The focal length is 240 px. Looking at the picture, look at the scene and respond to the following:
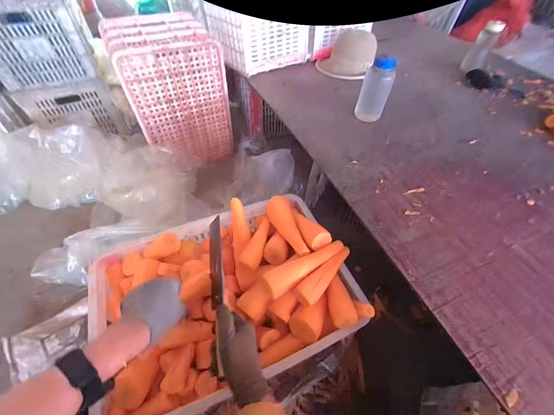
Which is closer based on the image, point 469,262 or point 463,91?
point 469,262

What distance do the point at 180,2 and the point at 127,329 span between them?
1627mm

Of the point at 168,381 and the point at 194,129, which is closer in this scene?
the point at 168,381

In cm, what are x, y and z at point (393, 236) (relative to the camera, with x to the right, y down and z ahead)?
(23.4, 5.8, 48.9)

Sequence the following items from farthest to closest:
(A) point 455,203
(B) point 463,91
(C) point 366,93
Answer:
1. (B) point 463,91
2. (C) point 366,93
3. (A) point 455,203

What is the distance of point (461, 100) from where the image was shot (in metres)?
0.852

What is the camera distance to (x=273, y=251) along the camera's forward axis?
54.2 cm

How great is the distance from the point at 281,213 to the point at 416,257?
293 mm

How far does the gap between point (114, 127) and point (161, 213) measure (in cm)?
63.5

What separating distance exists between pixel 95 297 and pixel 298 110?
735 mm

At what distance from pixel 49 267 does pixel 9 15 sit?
81.3 centimetres

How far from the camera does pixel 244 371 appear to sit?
0.355 meters

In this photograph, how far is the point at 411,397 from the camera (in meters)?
0.623

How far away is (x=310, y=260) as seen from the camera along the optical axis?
50.4 cm

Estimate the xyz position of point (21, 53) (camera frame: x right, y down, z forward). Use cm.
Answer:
(-88.9, -53.5, 84.3)

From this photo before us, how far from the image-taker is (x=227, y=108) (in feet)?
3.212

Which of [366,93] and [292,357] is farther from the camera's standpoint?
[366,93]

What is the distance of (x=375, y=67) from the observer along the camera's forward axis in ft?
2.146

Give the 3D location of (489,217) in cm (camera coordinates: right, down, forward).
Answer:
(45.8, 2.2, 52.4)

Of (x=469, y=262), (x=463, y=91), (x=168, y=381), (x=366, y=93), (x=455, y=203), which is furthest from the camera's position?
(x=463, y=91)

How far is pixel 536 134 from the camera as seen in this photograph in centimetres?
76.0

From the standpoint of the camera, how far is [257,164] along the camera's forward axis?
1.012 metres

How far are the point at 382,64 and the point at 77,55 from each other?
1082mm
